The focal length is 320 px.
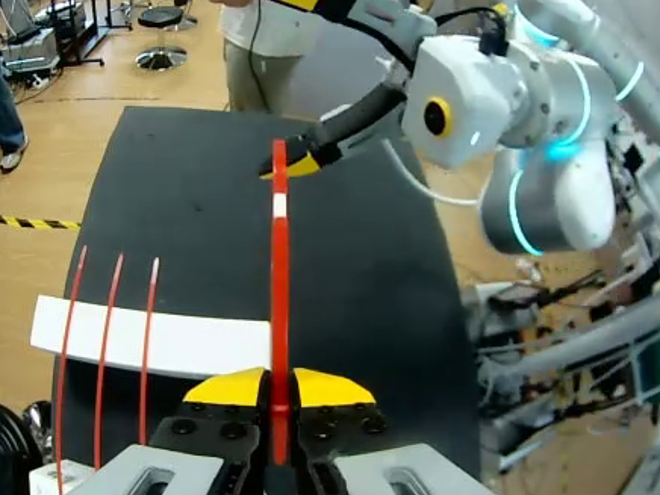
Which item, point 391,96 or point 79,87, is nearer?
point 391,96

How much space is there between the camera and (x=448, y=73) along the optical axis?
16.1 centimetres

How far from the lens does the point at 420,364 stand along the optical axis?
503mm

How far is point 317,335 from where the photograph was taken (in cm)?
46.8

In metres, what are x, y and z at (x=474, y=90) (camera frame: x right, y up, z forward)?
(0.086, 0.087, 0.154)

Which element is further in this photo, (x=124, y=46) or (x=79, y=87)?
(x=124, y=46)

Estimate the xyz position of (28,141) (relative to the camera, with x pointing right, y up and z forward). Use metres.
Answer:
(-1.697, 0.597, 1.139)

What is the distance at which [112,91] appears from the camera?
1.50 meters

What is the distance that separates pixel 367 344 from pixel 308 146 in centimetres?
34.3

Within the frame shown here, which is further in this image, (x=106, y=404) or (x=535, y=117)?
(x=106, y=404)

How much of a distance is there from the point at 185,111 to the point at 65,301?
48.1 centimetres

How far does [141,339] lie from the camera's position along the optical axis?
282 mm

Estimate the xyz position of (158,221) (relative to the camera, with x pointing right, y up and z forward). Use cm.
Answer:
(-27.2, 4.0, 45.8)

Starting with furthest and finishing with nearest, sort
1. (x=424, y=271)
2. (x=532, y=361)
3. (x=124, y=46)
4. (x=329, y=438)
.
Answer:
(x=124, y=46) > (x=532, y=361) > (x=424, y=271) > (x=329, y=438)

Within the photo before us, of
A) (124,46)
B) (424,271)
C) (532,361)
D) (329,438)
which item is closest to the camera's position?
(329,438)

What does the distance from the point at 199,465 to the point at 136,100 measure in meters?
2.08

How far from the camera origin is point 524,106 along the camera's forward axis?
0.20m

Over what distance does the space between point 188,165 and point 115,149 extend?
0.15m

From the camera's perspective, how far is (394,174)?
2.263 feet

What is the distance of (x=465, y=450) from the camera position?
45.5cm

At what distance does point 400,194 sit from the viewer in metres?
0.67

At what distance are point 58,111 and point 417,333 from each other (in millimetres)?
2168

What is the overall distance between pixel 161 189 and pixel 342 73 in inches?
57.55
